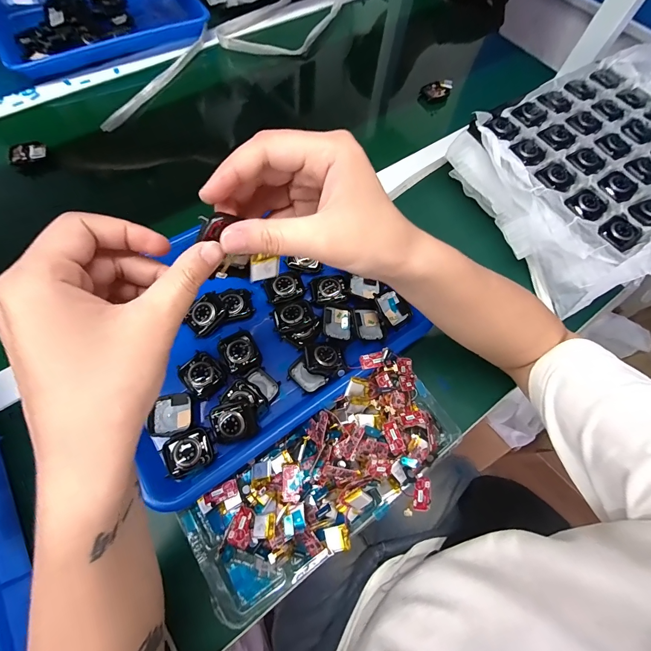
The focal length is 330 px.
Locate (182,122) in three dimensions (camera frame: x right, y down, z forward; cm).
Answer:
(-38.8, -55.2, 88.4)

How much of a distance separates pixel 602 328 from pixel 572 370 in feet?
2.119

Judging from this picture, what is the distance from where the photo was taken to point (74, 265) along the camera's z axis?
14.0 cm

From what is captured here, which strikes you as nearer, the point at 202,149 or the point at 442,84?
the point at 442,84

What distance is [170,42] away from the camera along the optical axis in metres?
0.562

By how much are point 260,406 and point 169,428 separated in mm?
88

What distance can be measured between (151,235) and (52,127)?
2.798 ft

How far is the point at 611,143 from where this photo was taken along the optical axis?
0.413 m

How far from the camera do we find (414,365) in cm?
36.4

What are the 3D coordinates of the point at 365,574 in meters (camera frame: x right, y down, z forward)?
(0.049, 0.304, 0.397)

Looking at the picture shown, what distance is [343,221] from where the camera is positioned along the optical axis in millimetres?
176

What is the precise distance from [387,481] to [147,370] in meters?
0.253

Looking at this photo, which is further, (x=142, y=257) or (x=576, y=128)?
(x=576, y=128)

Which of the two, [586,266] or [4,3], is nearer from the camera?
[586,266]

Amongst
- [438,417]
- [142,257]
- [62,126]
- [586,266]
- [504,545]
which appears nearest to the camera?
[142,257]

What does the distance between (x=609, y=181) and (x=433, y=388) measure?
0.328m

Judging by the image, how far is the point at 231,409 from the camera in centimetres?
29.7

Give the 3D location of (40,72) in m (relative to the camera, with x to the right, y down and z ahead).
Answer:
(-0.448, -0.397, 0.511)

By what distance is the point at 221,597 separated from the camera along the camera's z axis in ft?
0.873

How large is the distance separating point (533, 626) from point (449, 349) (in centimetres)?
22.4

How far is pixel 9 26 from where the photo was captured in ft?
1.847

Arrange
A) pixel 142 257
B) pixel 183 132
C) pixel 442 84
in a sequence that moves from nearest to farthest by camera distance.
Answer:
pixel 142 257 → pixel 442 84 → pixel 183 132

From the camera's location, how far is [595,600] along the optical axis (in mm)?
184
